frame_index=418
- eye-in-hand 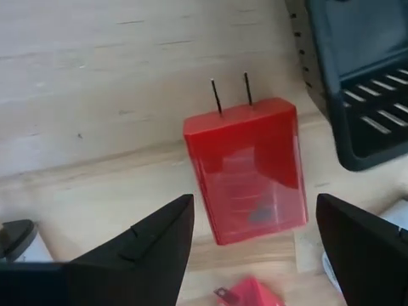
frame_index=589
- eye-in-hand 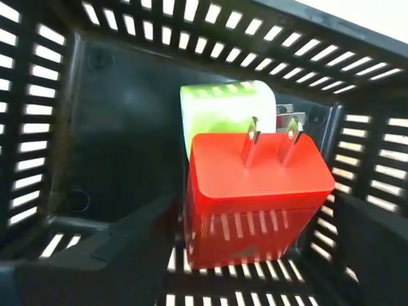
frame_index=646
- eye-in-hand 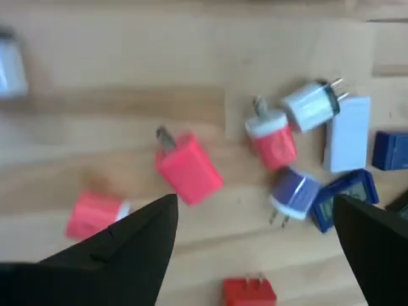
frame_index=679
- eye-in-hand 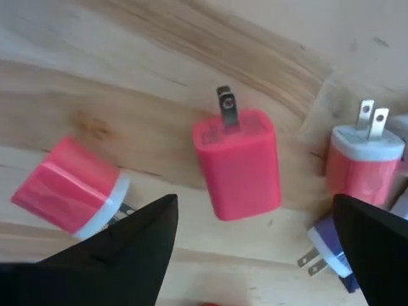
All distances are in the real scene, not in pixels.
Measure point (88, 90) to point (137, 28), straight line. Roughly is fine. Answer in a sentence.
The 3D distance between point (88, 90) and point (137, 28) comes to 34 millimeters.
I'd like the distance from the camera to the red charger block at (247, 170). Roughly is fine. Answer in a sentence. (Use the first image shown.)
Looking through the camera, the red charger block at (247, 170) is about 108 millimeters away.
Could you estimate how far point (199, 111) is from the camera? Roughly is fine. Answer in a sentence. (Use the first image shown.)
Measured from the camera, point (199, 111) is 127 millimeters away.
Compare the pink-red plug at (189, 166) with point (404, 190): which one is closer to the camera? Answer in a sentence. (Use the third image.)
Of the pink-red plug at (189, 166) and point (404, 190), the shallower in depth is the pink-red plug at (189, 166).
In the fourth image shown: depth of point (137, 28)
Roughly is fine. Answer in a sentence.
Judging by eye, point (137, 28) is 114 millimeters from the camera.
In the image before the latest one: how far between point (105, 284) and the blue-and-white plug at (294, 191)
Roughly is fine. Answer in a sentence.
Point (105, 284) and the blue-and-white plug at (294, 191) sit about 175 millimeters from each other.
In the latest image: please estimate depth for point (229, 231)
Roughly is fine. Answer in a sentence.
The camera is separated from point (229, 231) by 167 millimeters.
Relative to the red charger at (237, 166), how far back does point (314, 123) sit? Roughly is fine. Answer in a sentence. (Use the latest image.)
Point (314, 123) is farther from the camera than the red charger at (237, 166) by 31 millimeters.
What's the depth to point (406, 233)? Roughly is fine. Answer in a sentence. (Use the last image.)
The z-distance from the camera to point (406, 233) is 66 millimeters.
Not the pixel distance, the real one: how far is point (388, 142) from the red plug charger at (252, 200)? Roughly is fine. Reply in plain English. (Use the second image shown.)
Straight-line distance, point (388, 142) to the red plug charger at (252, 200): 72 millimeters.
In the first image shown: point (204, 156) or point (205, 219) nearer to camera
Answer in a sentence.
The nearer to the camera, of point (204, 156) and point (205, 219), is point (204, 156).
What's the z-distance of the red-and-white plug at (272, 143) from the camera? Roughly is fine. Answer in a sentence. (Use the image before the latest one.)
The red-and-white plug at (272, 143) appears at a camera distance of 192 millimeters.
